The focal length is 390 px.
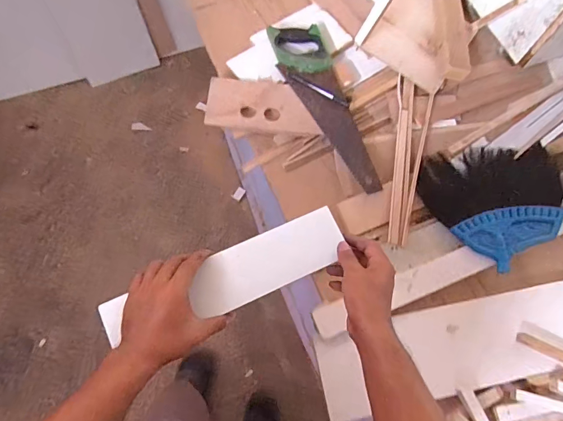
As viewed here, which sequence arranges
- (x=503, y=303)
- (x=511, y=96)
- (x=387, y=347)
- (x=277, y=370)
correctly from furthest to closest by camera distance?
(x=277, y=370) > (x=511, y=96) > (x=503, y=303) > (x=387, y=347)

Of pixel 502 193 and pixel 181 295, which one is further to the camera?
pixel 502 193

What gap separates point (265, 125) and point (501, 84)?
1.830 ft

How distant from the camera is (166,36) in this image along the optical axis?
165.0cm

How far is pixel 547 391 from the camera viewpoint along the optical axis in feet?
2.195

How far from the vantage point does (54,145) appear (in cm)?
150.4

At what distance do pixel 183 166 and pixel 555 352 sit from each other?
4.260 ft

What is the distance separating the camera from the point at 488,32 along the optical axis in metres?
0.921

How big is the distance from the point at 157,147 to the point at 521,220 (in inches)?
50.01

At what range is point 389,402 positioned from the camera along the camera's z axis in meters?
0.412

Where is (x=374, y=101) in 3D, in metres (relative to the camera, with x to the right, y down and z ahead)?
(0.206, -0.242, 0.859)

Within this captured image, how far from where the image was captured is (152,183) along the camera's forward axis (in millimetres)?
1535

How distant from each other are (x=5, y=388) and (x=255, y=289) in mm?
1267

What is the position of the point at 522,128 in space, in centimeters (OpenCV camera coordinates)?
(51.9, -17.7, 83.8)

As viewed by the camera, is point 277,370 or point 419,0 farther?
point 277,370

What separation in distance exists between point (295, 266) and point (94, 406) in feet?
0.925

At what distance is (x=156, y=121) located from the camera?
1.567 m

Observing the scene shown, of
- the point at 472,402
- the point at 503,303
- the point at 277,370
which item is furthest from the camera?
the point at 277,370

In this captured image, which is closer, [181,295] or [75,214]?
[181,295]

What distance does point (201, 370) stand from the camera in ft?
4.137

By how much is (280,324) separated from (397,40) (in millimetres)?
971

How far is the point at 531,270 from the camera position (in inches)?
29.41

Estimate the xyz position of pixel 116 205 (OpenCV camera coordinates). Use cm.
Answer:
(-63.9, -2.1, 151.3)
